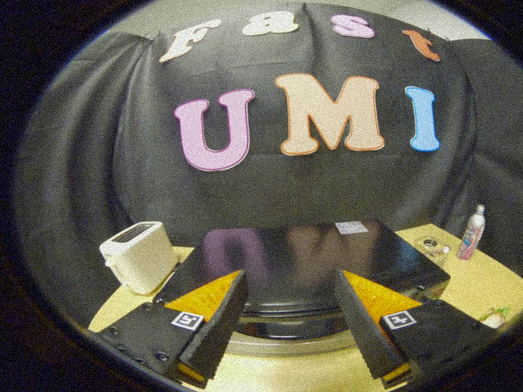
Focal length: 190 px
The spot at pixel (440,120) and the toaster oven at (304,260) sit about 81.2 cm from each other.
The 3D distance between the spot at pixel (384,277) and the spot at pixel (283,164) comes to 47.3 cm.
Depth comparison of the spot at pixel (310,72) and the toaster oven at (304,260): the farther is the spot at pixel (310,72).
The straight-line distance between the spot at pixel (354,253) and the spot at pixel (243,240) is 17.0 cm.
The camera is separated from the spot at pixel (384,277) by 15.1 cm.
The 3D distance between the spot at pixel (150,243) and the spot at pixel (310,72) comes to 74.8 cm.
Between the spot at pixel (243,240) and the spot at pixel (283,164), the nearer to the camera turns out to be the spot at pixel (243,240).
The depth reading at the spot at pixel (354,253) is 21.1 cm.
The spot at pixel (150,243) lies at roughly 42.8 cm from the camera.
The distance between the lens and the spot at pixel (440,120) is 43.4 cm.
